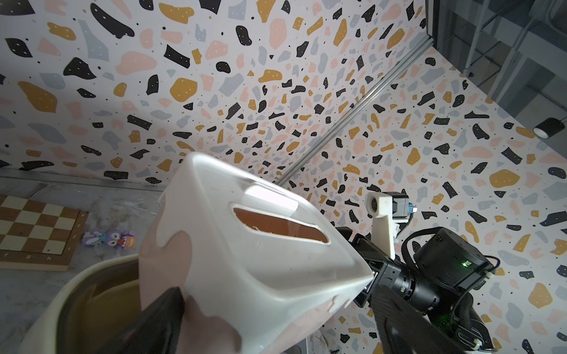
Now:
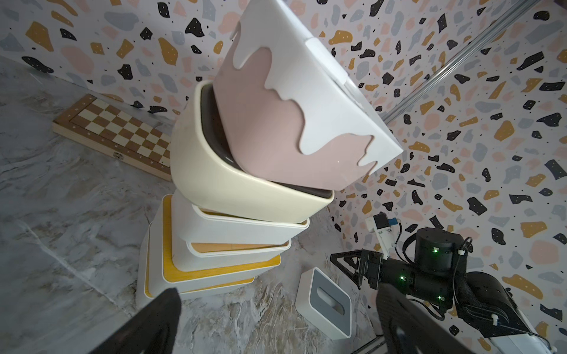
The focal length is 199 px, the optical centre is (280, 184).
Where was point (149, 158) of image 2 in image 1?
[23, 251]
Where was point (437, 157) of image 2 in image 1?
[366, 178]
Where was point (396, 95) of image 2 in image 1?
[327, 121]
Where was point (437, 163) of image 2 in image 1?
[367, 184]
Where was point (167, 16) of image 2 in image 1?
[28, 56]
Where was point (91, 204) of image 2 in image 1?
out of view
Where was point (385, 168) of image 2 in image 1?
[325, 189]
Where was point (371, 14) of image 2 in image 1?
[298, 55]
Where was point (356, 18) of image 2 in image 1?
[284, 59]
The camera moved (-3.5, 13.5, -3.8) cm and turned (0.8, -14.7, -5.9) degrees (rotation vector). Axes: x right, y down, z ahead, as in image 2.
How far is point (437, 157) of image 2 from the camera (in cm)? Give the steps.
In image 1: (366, 178)
Lens distortion: small
Corrected for the turn = (366, 178) rotated by (-0.8, 14.7, 5.9) degrees = (436, 193)
Shift in y = 193 - 157 = 36 px
Pixels from centre = 193 - 184 = 9 px
Depth = (focal length × move down - pixels from centre × move ahead) / shift = (199 × 13.5 - 9 × (-3.8)) / 36 = (2686.5 - (-34.2)) / 36 = 2720.7 / 36 = 75.6 cm
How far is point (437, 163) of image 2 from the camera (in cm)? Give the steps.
In image 1: (367, 184)
Lens distortion: small
Corrected for the turn = (367, 184) rotated by (-0.8, 14.7, 5.9) degrees = (436, 200)
Shift in y = 200 - 163 = 37 px
Pixels from centre = 200 - 184 = 16 px
Depth = (focal length × move down - pixels from centre × move ahead) / shift = (199 × 13.5 - 16 × (-3.8)) / 37 = (2686.5 - (-60.8)) / 37 = 2747.3 / 37 = 74.3 cm
